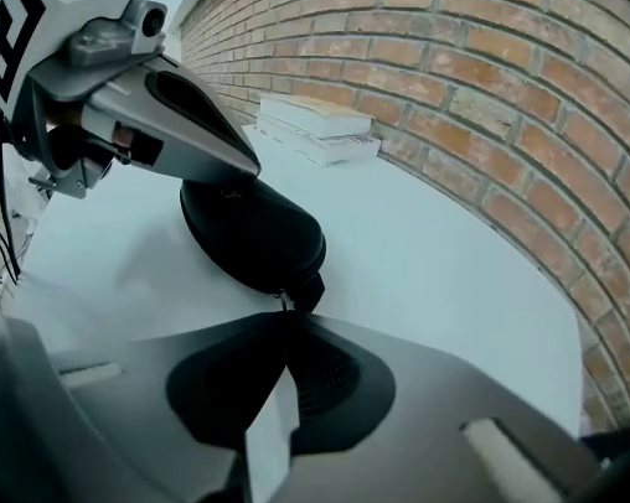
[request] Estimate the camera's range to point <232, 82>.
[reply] approx. 627 mm
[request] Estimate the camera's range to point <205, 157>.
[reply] approx. 81 mm
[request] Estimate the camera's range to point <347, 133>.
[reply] approx. 304 mm
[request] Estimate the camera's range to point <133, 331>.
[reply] approx. 91 mm
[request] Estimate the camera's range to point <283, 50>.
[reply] approx. 373 mm
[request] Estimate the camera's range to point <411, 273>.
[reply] approx. 178 mm
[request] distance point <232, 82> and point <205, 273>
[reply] approx. 1006 mm
